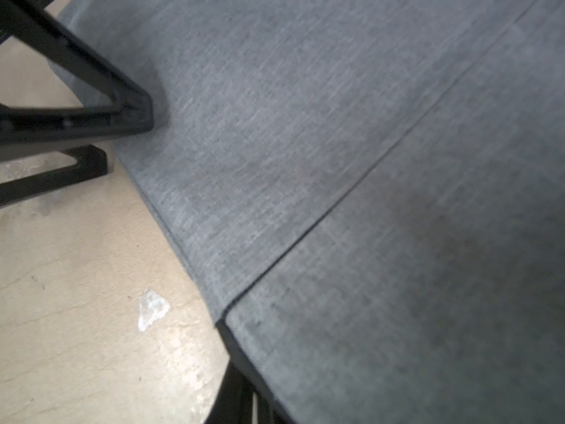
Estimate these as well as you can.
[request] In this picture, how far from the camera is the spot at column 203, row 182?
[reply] It's roughly 8.9 centimeters from the lens.
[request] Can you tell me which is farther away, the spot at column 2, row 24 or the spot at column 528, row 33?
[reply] The spot at column 528, row 33 is the more distant one.
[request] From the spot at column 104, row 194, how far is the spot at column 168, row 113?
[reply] About 8.0 centimeters.
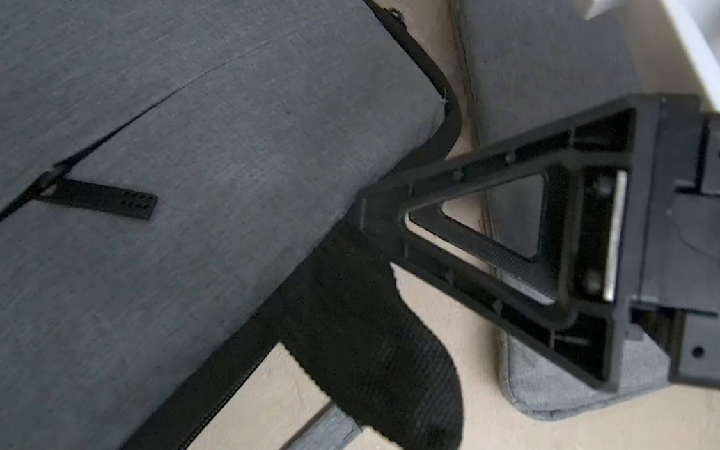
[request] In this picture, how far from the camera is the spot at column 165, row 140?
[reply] It's roughly 20.5 centimeters from the lens.
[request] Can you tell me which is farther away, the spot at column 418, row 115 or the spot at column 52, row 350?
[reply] The spot at column 418, row 115 is the more distant one.
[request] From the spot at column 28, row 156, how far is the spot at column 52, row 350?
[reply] About 6.7 centimeters.
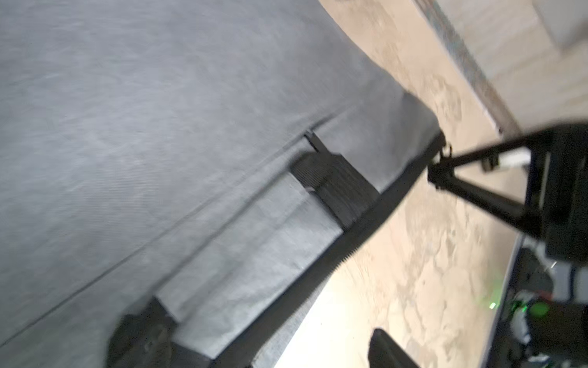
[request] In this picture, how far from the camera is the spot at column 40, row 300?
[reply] It's roughly 11.0 centimeters from the lens.
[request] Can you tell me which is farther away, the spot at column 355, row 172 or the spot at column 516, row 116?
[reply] The spot at column 516, row 116 is the more distant one.
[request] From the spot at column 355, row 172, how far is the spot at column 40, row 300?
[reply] About 18.9 centimeters.
